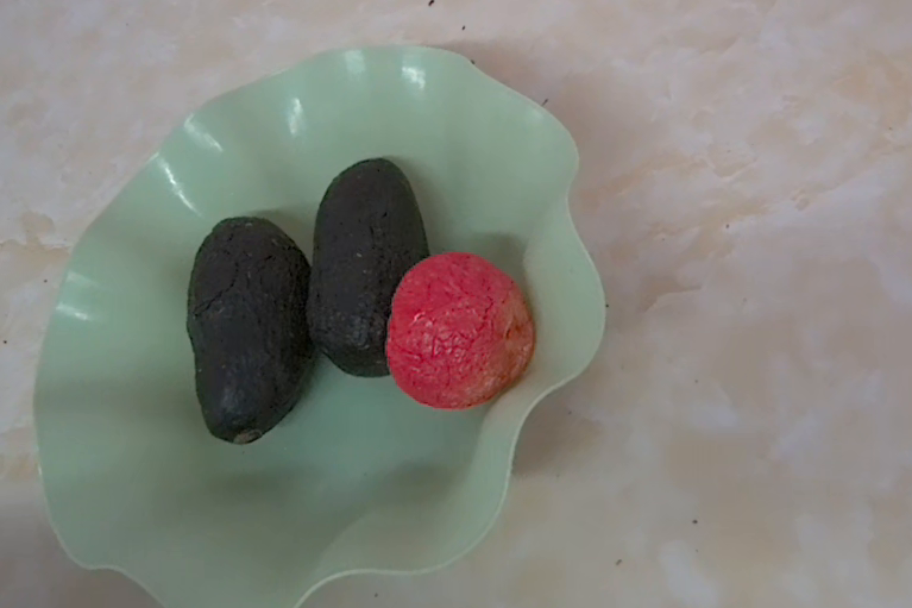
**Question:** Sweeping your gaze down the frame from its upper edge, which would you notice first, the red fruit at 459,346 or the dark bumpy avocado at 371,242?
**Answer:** The dark bumpy avocado

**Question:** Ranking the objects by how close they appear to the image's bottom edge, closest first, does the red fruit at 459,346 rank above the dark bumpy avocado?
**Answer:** Yes

